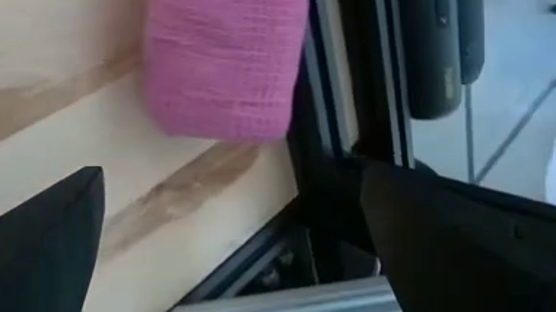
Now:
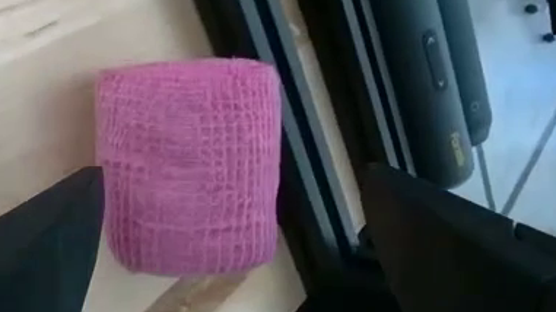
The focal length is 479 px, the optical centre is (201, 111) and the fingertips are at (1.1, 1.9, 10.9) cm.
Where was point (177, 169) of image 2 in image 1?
[217, 49]
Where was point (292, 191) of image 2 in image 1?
[301, 96]
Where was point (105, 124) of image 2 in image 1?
[158, 7]
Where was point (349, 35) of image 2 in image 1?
out of view
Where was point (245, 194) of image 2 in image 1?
[271, 78]
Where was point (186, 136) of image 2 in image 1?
[228, 22]
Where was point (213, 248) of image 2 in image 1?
[240, 117]
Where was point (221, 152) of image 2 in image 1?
[255, 39]
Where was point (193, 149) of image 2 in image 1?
[233, 34]
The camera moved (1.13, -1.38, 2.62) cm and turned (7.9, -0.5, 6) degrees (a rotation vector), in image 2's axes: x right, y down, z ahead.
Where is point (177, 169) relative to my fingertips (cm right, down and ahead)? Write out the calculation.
Same point in image 1: (217, 49)
Lens distortion: small
With the camera's turn undone = (217, 49) rotated by (-7.9, 0.5, -6) degrees = (218, 114)
Parallax in y = 114 − 169 = -55 px
Pixels from centre = 114 − 111 = 3 px
Depth = (focal length × move down − pixels from centre × move ahead) / parallax = (479 × (-1.38) − 3 × 2.62) / (-55) = (-661.02 − 7.86) / (-55) = -668.88 / (-55) = 12.2 cm
Right of the camera = (x − centre x) × depth / focal length = (177 − 201) × 12.2 / 479 = -0.6 cm
Down from the camera = (y − centre y) × depth / focal length = (169 − 111) × 12.2 / 479 = 1.5 cm
Offset = (right, down, depth) − fingertips = (-0.6, 1.5, 12.2) − (1.1, 1.9, 10.9) = (-1.7, -0.4, 1.3) cm
Is that point where the fingertips would close? maybe
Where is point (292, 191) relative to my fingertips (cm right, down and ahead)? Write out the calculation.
Same point in image 1: (301, 96)
Lens distortion: small
With the camera's turn undone = (301, 96) rotated by (-7.9, 0.5, -6) degrees = (307, 151)
Parallax in y = 151 − 191 = -40 px
Pixels from centre = 151 − 111 = 40 px
Depth = (focal length × move down − pixels from centre × move ahead) / parallax = (479 × (-1.38) − 40 × 2.62) / (-40) = (-661.02 − 104.8) / (-40) = -765.82 / (-40) = 19.1 cm
Right of the camera = (x − centre x) × depth / focal length = (292 − 201) × 19.1 / 479 = 3.6 cm
Down from the camera = (y − centre y) × depth / focal length = (191 − 111) × 19.1 / 479 = 3.2 cm
Offset = (right, down, depth) − fingertips = (3.6, 3.2, 19.1) − (1.1, 1.9, 10.9) = (2.5, 1.3, 8.2) cm
Is that point where the fingertips would close? no
